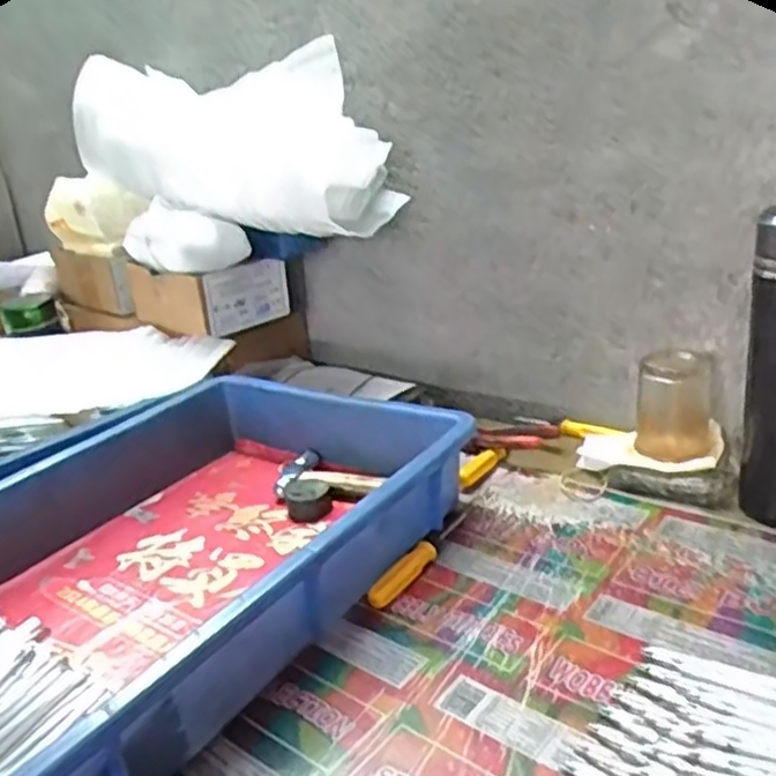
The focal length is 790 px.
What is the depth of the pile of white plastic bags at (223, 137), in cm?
81.6
